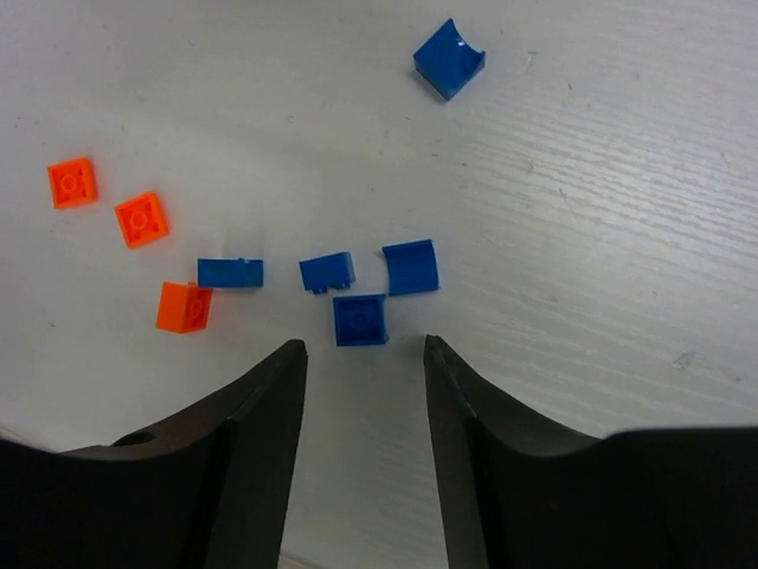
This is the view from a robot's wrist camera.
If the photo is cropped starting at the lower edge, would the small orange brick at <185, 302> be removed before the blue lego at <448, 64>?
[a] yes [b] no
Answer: [a] yes
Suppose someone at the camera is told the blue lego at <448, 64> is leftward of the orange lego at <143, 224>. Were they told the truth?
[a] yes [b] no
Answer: [b] no
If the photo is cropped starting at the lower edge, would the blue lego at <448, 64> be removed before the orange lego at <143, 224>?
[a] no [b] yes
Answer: [a] no
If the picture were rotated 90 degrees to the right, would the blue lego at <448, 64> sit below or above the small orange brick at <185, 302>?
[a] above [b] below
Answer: [b] below
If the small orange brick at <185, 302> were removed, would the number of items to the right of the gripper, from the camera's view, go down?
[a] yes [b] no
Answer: [b] no
